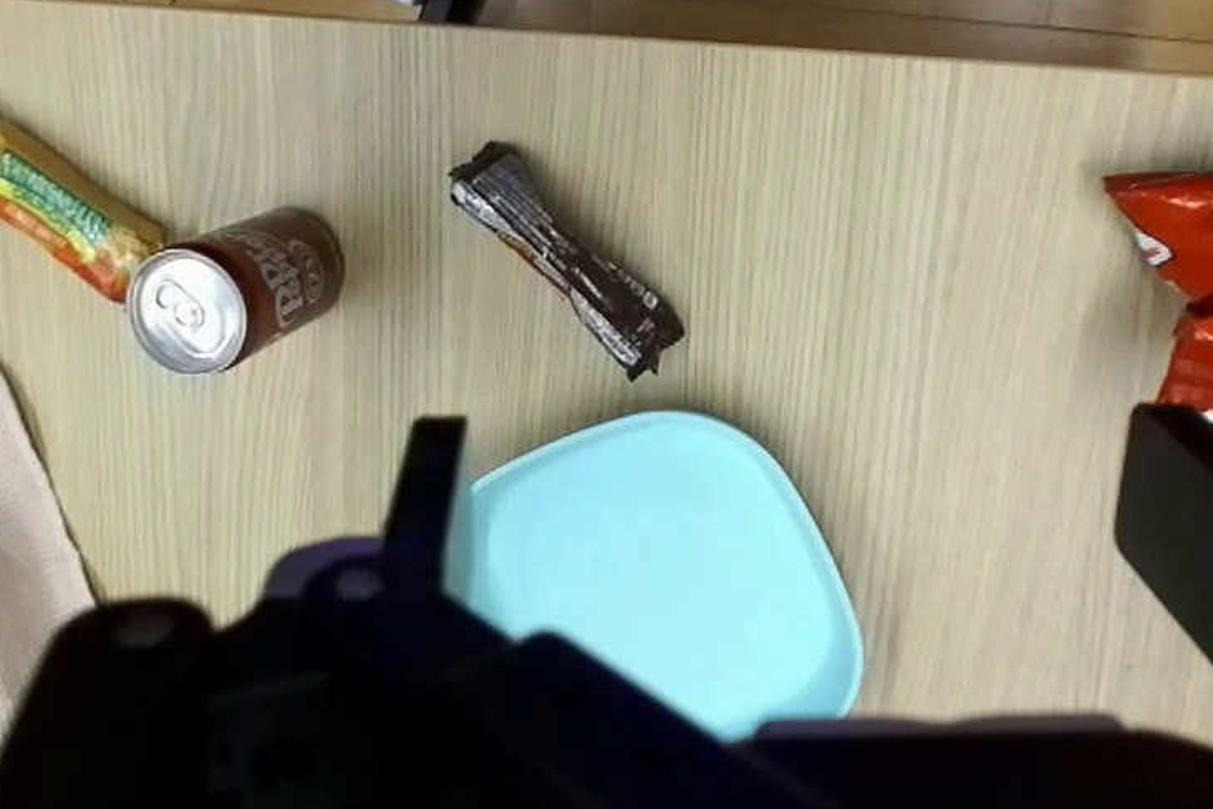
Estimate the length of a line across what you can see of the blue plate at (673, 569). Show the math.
Real size ≈ 19.0 cm
Edge pixels: (494, 470), (864, 646)
Size in pixels = sqrt((864 - 494)^2 + (646 - 470)^2) = 410 px
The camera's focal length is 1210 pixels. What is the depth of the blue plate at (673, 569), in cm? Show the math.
Distance = focal length * real size / size in pixels = 1210 * 19.0 / 410 = 56.1 cm
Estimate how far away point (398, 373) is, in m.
0.598
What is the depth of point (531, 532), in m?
0.603
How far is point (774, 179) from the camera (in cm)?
53.7
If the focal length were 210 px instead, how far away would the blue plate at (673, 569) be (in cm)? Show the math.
Distance = focal length * real size / size in pixels = 210 * 19.0 / 410 = 9.7 cm
